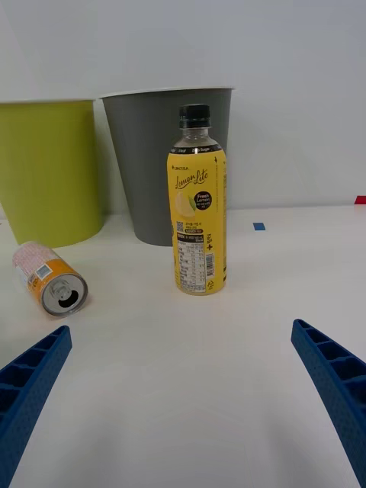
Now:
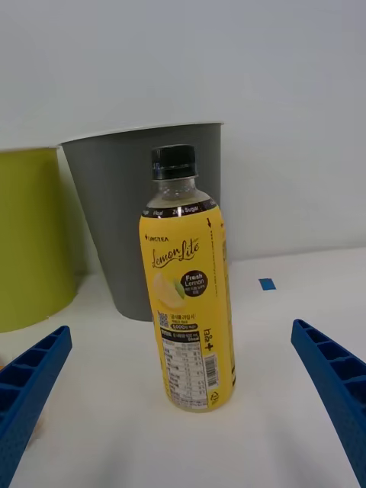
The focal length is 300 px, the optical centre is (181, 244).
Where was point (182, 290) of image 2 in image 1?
[194, 204]
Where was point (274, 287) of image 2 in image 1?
[264, 229]
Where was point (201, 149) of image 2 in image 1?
[214, 109]
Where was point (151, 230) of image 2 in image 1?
[176, 162]
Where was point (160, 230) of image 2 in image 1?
[183, 162]
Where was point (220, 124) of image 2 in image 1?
[231, 89]
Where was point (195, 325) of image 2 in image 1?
[201, 230]
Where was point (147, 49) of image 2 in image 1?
[174, 16]
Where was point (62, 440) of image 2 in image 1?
[106, 306]
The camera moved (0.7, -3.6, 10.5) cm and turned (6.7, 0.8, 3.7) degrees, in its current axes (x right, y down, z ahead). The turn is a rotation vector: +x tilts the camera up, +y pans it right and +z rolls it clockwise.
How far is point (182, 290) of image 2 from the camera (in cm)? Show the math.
Match in image 1: (194, 204)
Lens distortion: small
Without the rotation = (194, 204) rotated by (-6.7, -0.8, -3.7) degrees = (188, 239)
Disparity in y = 239 − 290 = -51 px
Pixels from centre = 239 − 244 = -5 px
Depth = (focal length × move down − pixels from centre × move ahead) / disparity = (300 × (-3.6) − (-5) × 10.5) / (-51) = (-1080 − (-52.5)) / (-51) = -1027.5 / (-51) = 20.1 cm
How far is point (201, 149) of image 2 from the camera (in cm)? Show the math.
Match in image 1: (214, 109)
Lens distortion: small
Without the rotation = (214, 109) rotated by (-6.7, -0.8, -3.7) degrees = (201, 148)
Disparity in y = 148 − 149 = -1 px, too small to triangulate
Depth ≈ 31.7 cm
